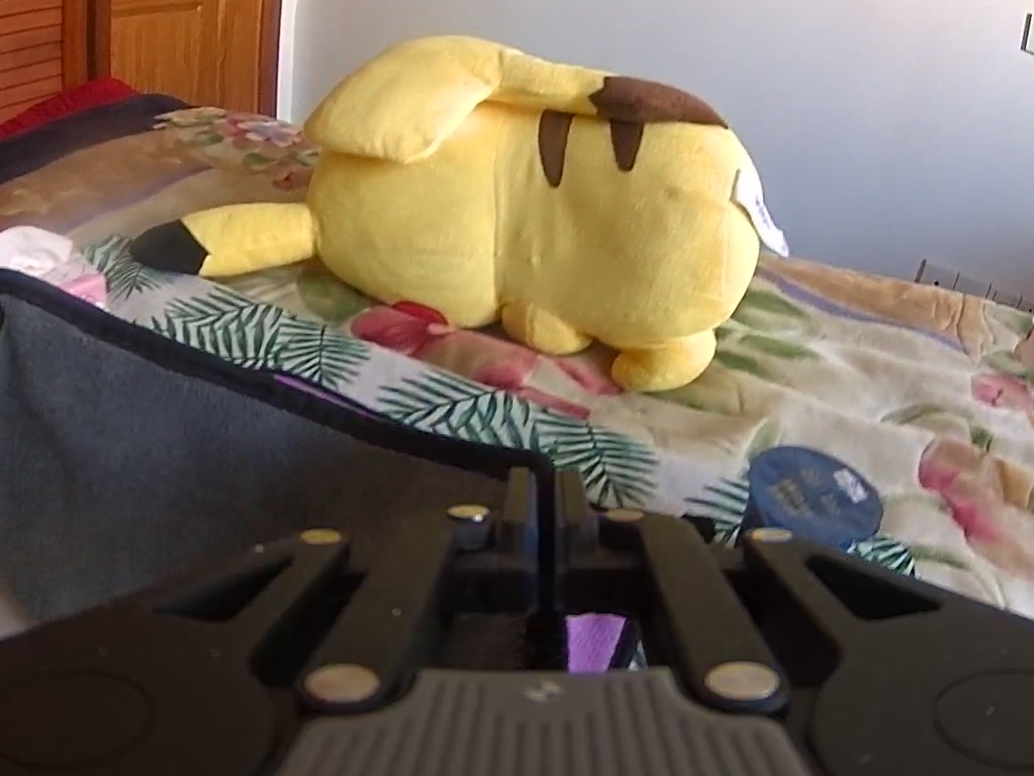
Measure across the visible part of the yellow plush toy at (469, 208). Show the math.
Physical span ≈ 21.2 cm
Opposite edges: (442, 312), (511, 49)
Span in the image = sqrt((511 - 442)^2 + (312 - 49)^2) = 272 px
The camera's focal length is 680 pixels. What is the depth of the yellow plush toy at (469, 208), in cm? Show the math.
Depth = focal length * physical span / span in the image = 680 * 21.2 / 272 = 53.0 cm
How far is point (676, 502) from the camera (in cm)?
36.2
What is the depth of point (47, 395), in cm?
17.1
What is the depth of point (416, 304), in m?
0.523
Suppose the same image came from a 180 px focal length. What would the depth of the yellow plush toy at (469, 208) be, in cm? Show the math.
Depth = focal length * physical span / span in the image = 180 * 21.2 / 272 = 14.0 cm
